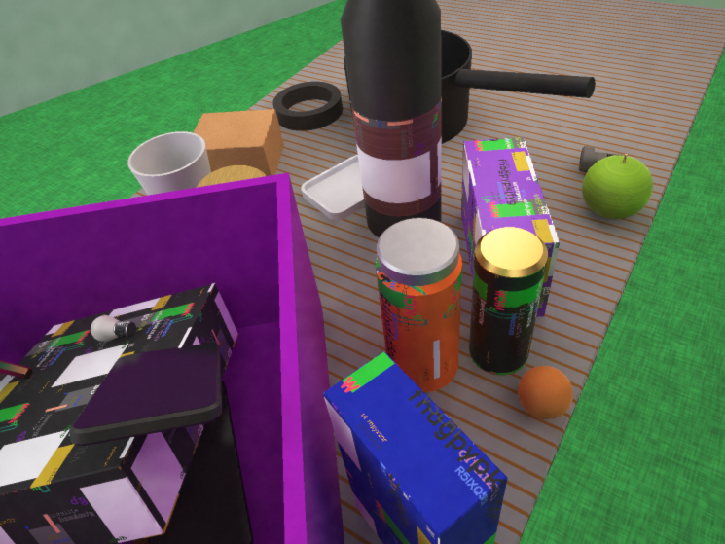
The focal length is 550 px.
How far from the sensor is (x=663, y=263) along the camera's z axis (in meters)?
1.51

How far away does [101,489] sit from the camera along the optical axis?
298mm

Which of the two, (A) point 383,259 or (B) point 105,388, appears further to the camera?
(A) point 383,259

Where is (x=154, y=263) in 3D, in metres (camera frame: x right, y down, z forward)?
(-0.180, -0.008, 0.475)

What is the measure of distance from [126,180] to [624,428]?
1846 mm

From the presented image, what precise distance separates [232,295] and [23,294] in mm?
177

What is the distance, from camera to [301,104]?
2.803 ft

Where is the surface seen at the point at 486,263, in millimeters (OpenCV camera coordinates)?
(90, -6, 398)

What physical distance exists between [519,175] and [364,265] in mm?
186

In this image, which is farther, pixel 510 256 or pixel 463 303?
pixel 463 303

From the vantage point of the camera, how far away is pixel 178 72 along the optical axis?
2.68m

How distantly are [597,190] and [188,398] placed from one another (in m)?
0.47

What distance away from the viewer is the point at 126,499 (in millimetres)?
302

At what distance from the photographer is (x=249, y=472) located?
17.45 inches

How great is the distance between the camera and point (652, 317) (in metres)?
1.39

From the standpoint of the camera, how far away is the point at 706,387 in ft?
4.07

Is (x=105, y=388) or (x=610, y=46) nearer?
(x=105, y=388)
